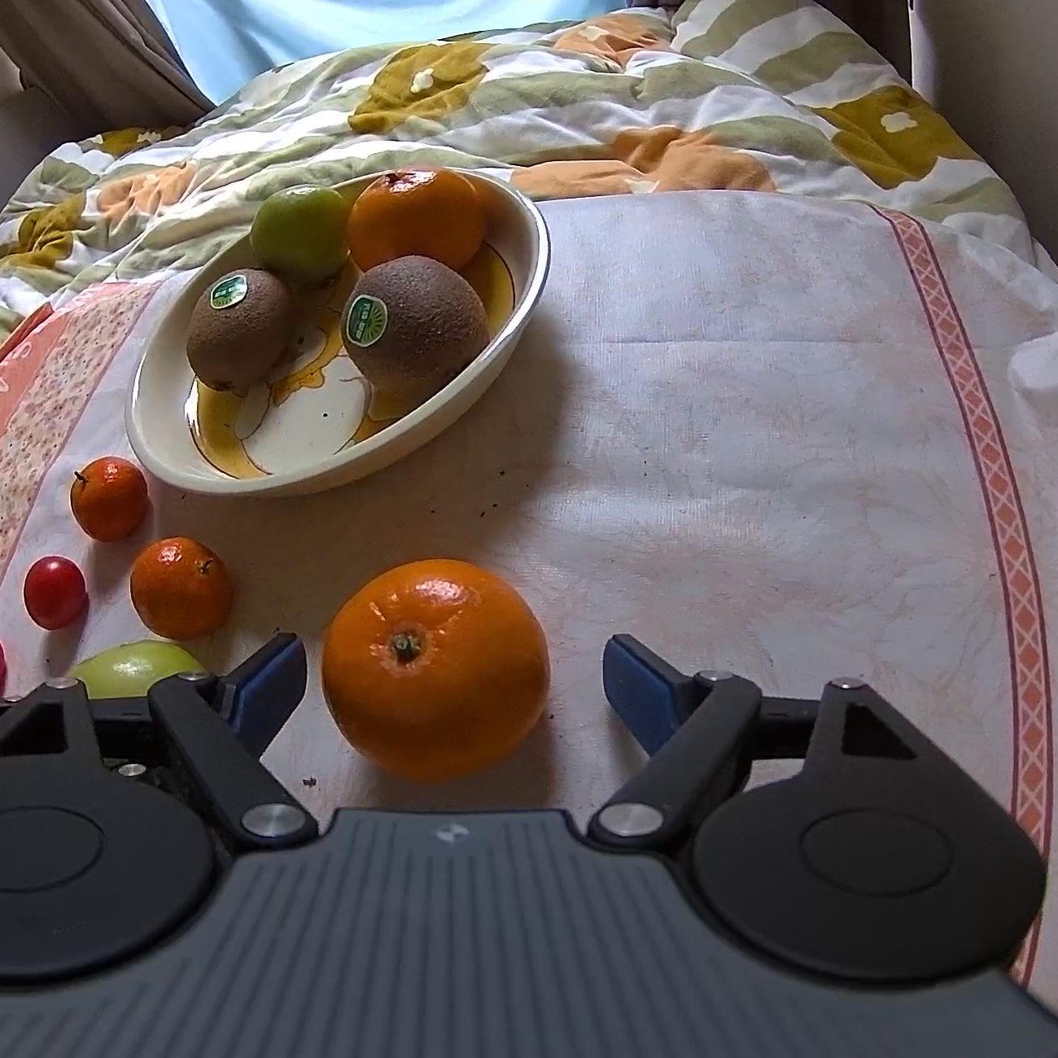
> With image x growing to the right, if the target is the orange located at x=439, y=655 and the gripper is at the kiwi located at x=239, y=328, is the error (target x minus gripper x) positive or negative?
positive
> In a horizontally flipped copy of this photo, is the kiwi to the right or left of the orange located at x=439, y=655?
right
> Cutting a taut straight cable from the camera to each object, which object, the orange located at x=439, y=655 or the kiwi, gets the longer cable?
the kiwi
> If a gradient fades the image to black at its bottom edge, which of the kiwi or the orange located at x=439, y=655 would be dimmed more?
the orange
